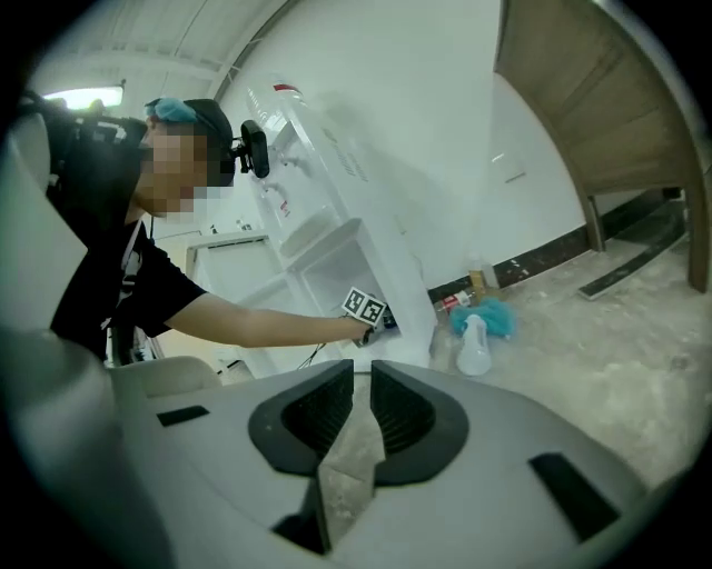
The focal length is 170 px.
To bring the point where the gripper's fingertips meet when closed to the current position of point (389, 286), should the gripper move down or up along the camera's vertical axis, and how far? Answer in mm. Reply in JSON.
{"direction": "up", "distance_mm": 41}

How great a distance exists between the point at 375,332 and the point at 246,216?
118.5 cm

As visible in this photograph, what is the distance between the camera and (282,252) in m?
0.458

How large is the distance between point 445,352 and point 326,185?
51.1 centimetres

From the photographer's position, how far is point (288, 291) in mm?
545

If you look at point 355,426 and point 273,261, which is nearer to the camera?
point 355,426

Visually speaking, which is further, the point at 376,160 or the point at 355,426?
the point at 376,160

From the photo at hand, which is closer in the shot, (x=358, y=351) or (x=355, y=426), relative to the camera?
(x=355, y=426)

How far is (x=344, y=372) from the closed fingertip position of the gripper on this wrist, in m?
0.013

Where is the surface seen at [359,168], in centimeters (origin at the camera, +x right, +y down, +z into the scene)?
(0.4, -39.9, 53.0)

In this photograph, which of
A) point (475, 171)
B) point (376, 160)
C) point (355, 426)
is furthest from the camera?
point (376, 160)

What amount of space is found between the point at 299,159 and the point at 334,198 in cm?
19.8

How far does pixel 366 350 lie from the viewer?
499mm

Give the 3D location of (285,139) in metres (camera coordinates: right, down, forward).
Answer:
(-0.214, -0.413, 0.381)

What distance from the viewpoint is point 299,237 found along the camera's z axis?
15.54 inches

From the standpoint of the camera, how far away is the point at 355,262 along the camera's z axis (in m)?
0.603

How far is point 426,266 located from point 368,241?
36.6 cm

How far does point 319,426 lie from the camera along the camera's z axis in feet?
0.229

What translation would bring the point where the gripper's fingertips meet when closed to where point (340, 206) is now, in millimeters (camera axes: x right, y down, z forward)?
(-31, -214, 236)

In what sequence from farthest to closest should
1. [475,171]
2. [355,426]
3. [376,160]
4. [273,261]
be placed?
[273,261] > [376,160] > [475,171] > [355,426]

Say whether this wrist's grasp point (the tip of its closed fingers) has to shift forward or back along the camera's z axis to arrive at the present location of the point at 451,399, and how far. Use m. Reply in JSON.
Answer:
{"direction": "back", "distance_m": 0.051}

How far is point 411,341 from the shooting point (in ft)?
1.356

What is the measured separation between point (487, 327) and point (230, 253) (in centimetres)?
116.1

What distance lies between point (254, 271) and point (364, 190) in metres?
0.785

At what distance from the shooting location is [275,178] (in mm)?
455

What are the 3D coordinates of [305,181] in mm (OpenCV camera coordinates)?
(-145, -271, 408)

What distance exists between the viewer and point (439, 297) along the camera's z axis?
64.1 cm
